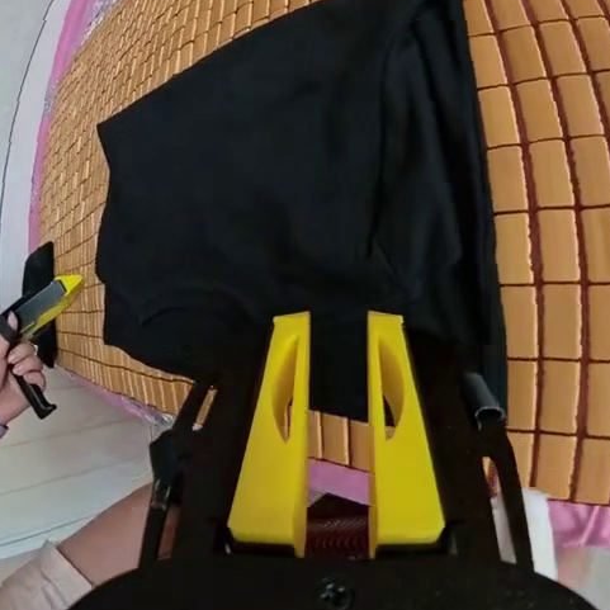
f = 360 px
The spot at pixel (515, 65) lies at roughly 0.169 meters from the camera.
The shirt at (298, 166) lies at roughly 0.253 meters from the camera.
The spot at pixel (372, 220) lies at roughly 0.223 meters from the camera.
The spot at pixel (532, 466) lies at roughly 0.167 meters from the camera.
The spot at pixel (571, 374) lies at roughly 0.158 meters from the camera.
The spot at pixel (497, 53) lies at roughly 0.175 meters from the camera.
